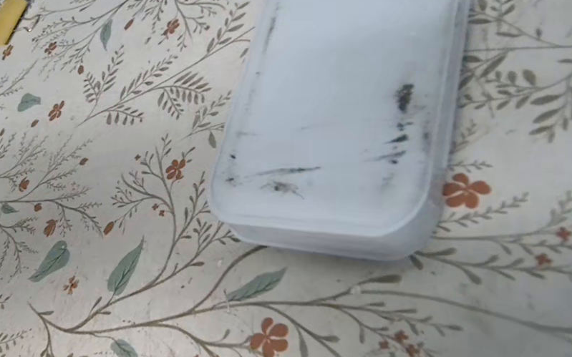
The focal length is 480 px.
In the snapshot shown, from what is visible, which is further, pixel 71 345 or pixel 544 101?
pixel 71 345

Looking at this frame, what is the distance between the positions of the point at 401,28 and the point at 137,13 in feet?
0.725

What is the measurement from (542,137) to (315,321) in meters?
0.102

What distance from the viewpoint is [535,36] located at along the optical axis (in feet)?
0.737

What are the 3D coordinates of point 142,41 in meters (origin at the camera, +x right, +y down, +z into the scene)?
(-0.105, -0.093, 0.336)

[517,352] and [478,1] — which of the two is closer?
[517,352]

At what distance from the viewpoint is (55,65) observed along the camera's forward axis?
0.374 metres

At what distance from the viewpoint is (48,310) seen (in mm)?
253

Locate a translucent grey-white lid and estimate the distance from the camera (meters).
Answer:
(351, 56), 0.213 meters

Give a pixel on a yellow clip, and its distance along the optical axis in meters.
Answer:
[6, 17], 0.428 meters

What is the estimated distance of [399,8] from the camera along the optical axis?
0.216 m

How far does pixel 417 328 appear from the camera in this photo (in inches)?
7.35

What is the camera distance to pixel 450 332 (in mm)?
183

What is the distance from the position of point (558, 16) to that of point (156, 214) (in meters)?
0.191

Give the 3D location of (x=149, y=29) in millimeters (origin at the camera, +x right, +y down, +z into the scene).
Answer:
(-100, -101, 338)

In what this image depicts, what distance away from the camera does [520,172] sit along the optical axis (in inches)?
7.93

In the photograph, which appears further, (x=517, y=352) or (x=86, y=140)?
(x=86, y=140)

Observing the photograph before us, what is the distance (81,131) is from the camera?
31.7 cm

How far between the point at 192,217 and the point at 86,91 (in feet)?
0.516
